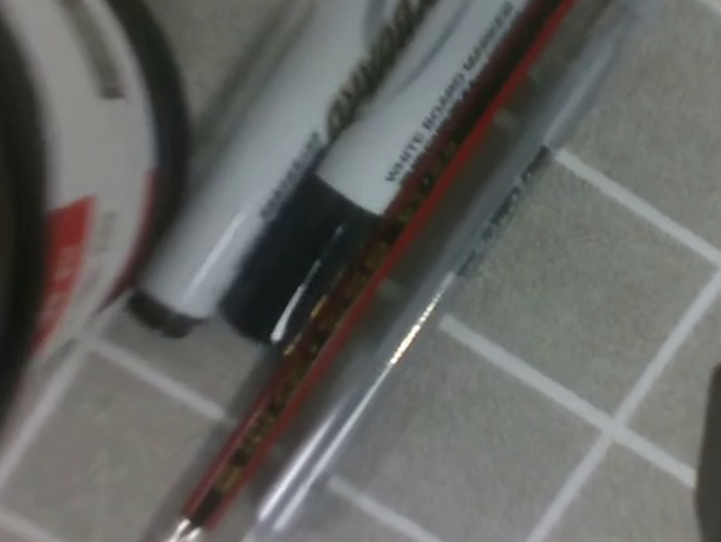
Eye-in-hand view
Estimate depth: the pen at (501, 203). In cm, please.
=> 18.4 centimetres.
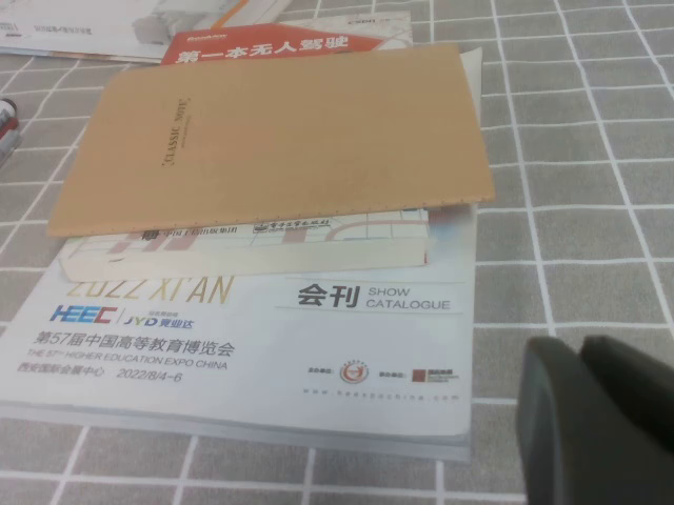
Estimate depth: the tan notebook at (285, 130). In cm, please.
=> 32.3 centimetres.
